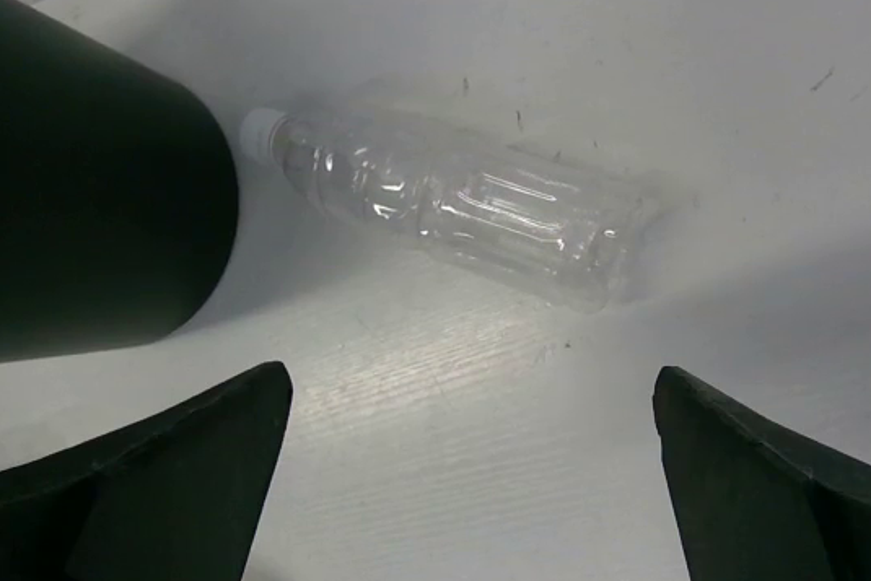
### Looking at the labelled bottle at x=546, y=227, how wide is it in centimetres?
6.5 centimetres, roughly.

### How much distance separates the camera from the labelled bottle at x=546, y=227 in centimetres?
It's about 33.4 centimetres away.

